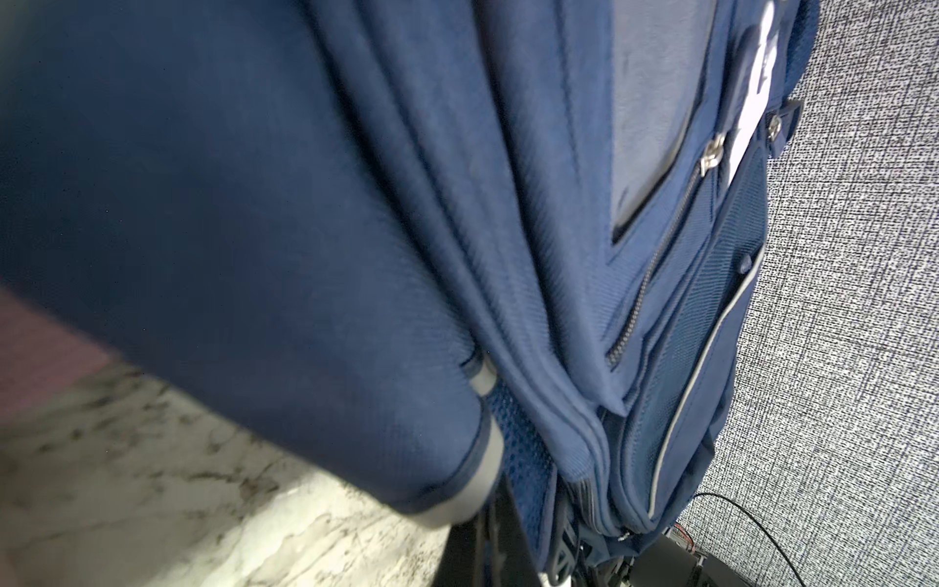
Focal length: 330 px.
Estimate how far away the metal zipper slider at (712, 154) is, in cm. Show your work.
Physical span ≈ 1.7 cm
Edges: (703, 176), (722, 133)
Apparent span = sqrt((722 - 703)^2 + (176 - 133)^2) = 47 px
Depth = focal length * physical span / apparent span = 330 * 1.7 / 47 = 11.9 cm
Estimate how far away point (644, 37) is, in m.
0.078
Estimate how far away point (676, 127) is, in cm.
9.7
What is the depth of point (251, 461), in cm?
7.8
